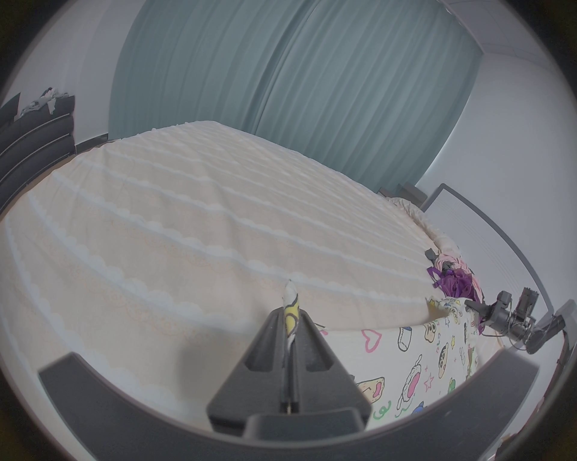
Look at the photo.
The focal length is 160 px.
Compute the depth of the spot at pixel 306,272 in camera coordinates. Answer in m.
~0.212m.

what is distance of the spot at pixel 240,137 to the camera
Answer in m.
~0.658m.

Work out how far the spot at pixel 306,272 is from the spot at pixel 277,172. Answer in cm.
~36.1cm.

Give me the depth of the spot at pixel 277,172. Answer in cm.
~47.4cm.

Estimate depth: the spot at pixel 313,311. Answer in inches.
~6.6in.

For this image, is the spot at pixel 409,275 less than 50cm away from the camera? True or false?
True.

